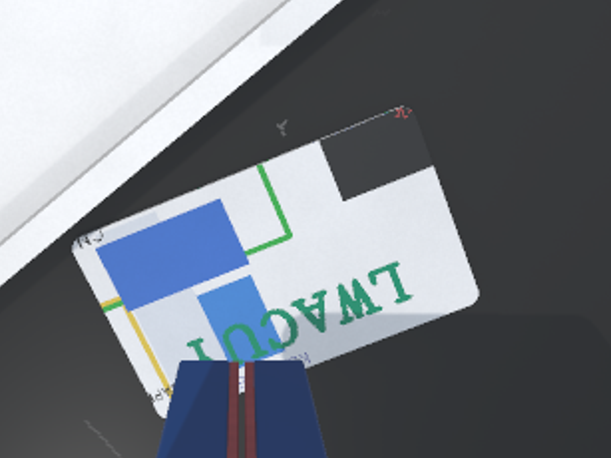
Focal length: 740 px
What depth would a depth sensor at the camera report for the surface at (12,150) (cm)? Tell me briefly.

Looks like 16.1 cm.

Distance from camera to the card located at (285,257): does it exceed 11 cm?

Yes.

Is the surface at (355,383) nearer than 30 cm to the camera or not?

Yes.

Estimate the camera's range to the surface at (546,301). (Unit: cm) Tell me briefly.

19.2 cm, roughly.

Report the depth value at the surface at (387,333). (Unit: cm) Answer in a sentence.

Its depth is about 19.0 cm.

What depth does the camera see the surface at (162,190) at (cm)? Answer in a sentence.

The surface at (162,190) sits about 17.1 cm away.

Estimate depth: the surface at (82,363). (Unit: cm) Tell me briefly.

About 18.6 cm from the camera.

